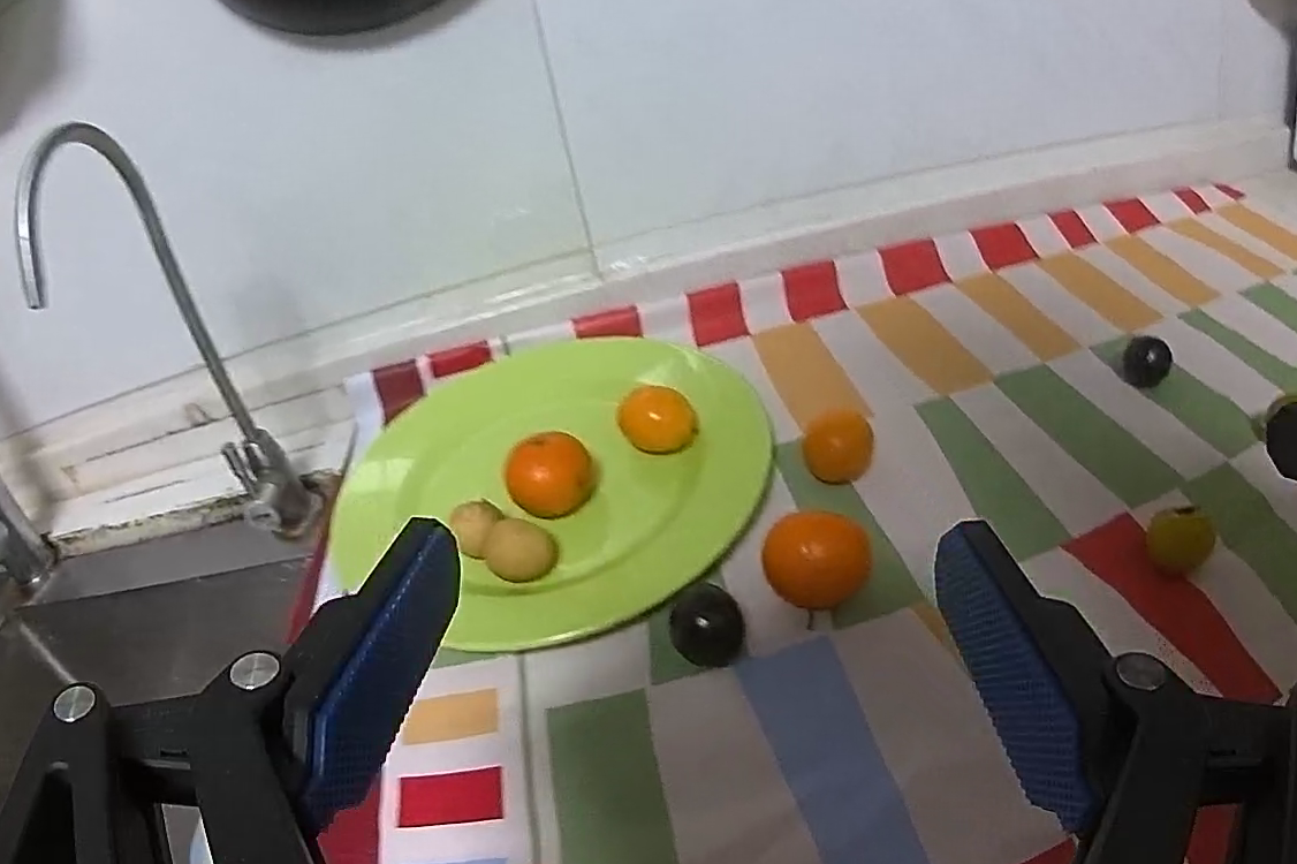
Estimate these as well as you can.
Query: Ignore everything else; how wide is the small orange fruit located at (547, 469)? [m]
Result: Around 0.040 metres across.
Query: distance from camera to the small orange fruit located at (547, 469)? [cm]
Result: The depth is 30.0 centimetres.
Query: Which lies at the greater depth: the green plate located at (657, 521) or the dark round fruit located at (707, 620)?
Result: The green plate is farther.
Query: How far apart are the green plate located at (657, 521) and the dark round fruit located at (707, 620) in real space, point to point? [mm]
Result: Looks like 75 millimetres.
